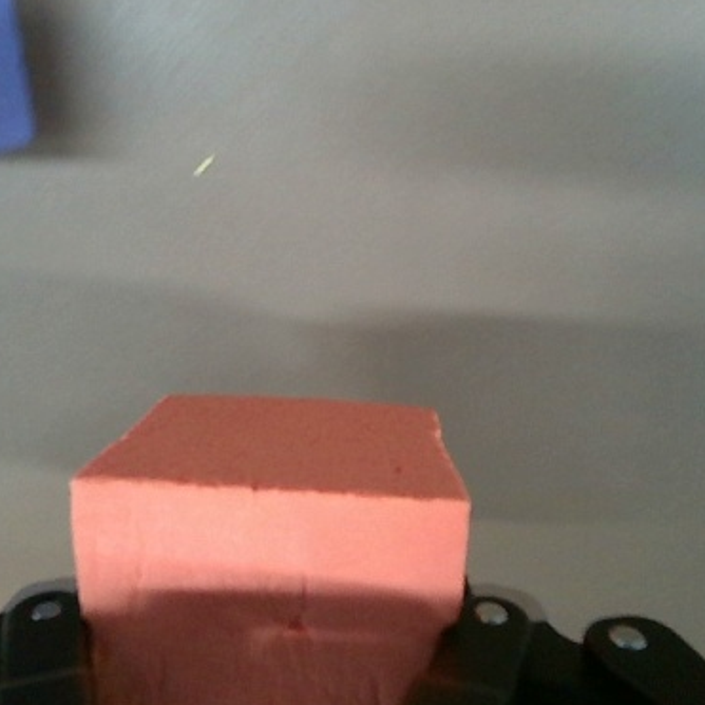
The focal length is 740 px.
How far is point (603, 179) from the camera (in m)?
0.204
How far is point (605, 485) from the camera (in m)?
0.233
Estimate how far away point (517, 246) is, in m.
0.212
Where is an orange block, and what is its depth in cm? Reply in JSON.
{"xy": [272, 546], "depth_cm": 11.1}
